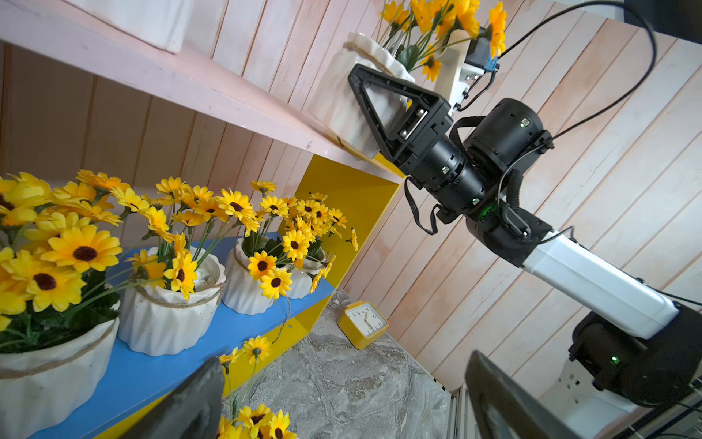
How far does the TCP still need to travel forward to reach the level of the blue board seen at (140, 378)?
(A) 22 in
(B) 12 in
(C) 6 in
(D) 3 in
D
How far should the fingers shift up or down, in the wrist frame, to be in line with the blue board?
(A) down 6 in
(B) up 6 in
A
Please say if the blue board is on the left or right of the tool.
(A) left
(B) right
A
